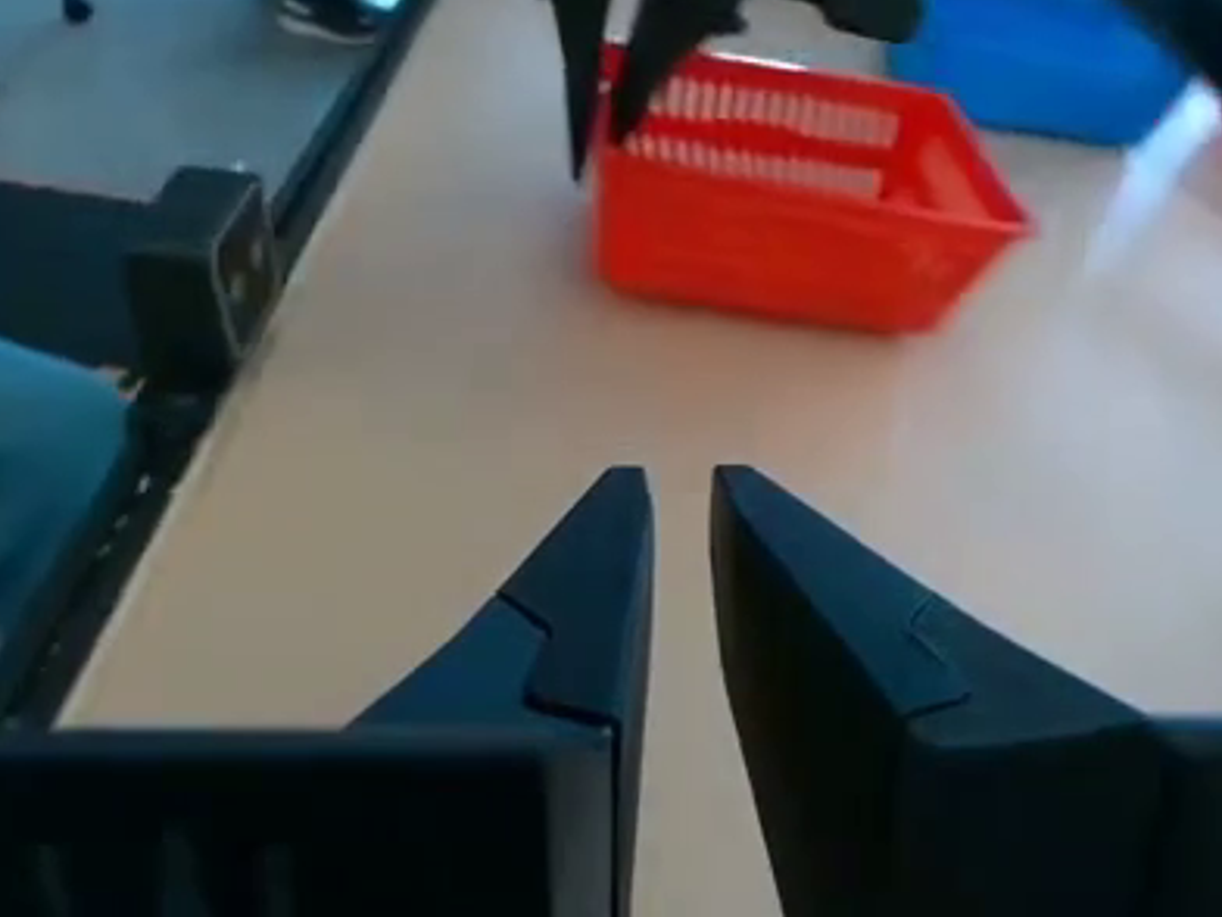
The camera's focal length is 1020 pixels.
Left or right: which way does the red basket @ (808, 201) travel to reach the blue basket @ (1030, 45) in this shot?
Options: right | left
right
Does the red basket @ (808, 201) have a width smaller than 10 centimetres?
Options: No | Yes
No
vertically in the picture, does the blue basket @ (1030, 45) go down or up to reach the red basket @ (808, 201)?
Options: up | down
down
